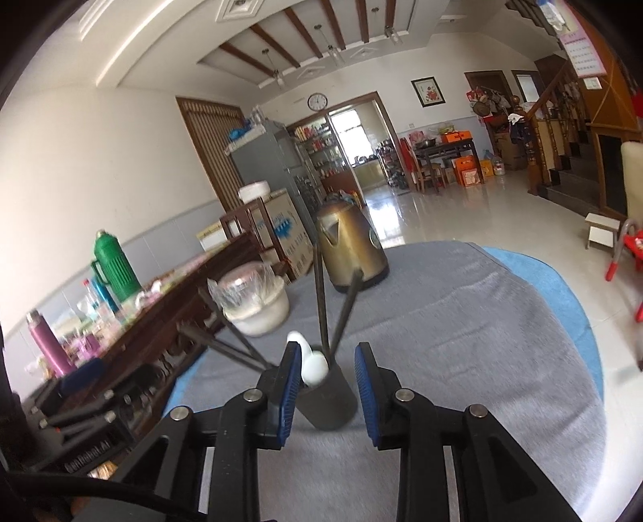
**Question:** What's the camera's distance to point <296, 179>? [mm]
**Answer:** Around 2854 millimeters

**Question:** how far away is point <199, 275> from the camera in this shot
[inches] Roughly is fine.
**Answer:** Around 28 inches

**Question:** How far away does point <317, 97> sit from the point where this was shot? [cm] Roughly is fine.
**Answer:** Around 357 centimeters

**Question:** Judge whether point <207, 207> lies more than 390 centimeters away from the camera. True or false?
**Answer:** False

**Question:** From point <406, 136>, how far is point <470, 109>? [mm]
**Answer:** Around 1485 millimeters

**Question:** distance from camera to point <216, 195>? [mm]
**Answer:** Around 2355 millimeters

